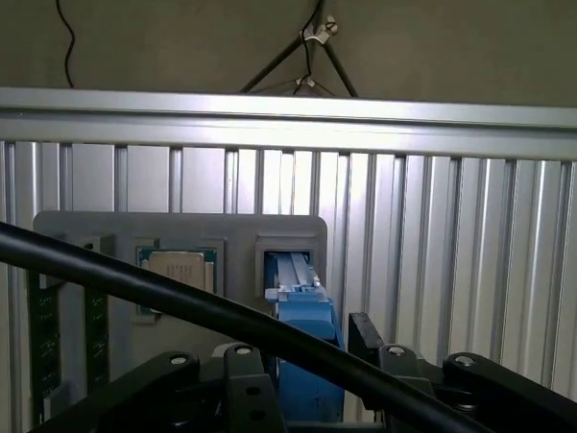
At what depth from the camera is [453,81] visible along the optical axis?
3.725ft

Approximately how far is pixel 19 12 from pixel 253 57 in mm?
694

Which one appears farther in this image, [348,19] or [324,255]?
[348,19]

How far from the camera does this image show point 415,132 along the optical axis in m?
0.272

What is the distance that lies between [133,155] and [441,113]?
0.221 meters

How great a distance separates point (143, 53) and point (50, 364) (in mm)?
1048

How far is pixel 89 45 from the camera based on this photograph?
3.569 ft

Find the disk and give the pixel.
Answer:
(307, 326)

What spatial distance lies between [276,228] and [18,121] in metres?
0.199

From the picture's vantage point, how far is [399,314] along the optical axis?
27.6 cm

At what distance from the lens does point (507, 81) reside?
3.751 feet

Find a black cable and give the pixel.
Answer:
[169, 288]

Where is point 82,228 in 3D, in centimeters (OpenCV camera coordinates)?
(-14.3, 0.9, 25.7)

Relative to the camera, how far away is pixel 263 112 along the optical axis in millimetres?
268

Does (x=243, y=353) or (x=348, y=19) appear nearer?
(x=243, y=353)

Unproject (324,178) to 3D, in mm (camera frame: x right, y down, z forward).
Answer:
(26, -27, 272)

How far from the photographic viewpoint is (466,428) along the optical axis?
0.240 ft

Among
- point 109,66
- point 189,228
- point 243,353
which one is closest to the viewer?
point 243,353

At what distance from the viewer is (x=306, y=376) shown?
0.341ft
